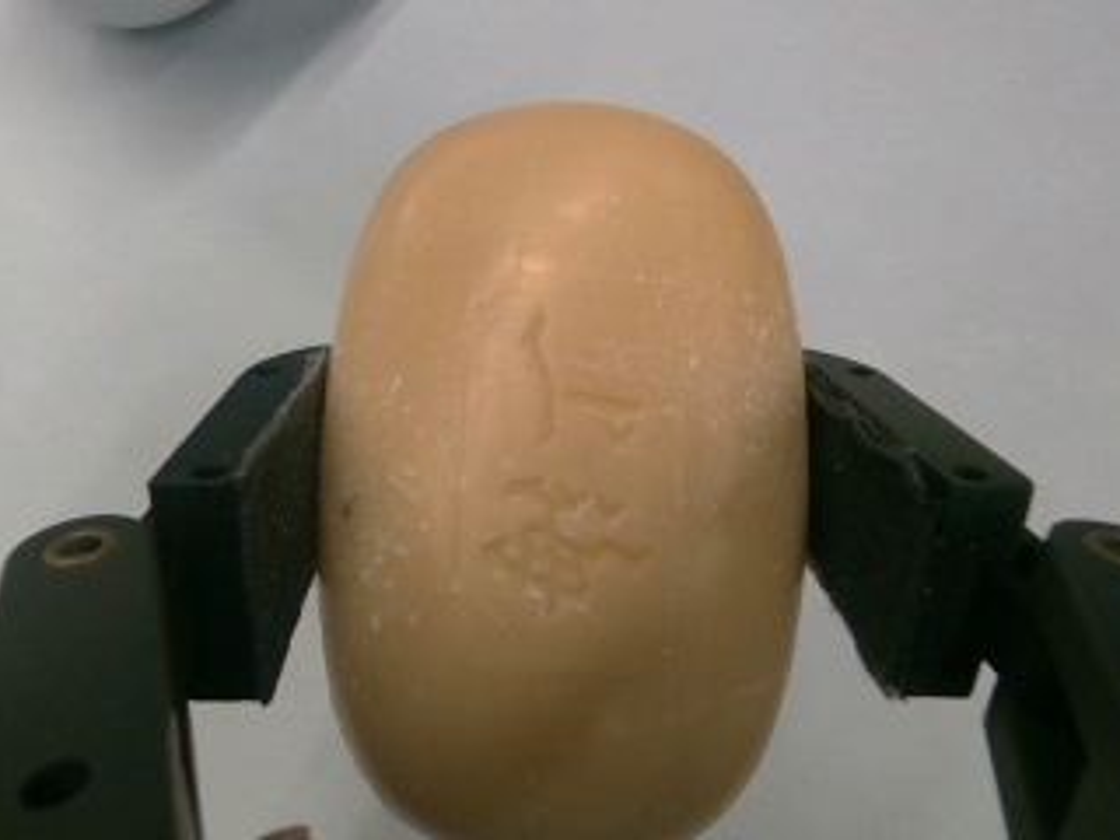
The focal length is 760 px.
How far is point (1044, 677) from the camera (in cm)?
6.8
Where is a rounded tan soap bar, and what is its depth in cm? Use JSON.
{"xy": [565, 425], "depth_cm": 8.1}
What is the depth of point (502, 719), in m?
0.080
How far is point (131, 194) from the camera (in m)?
0.208
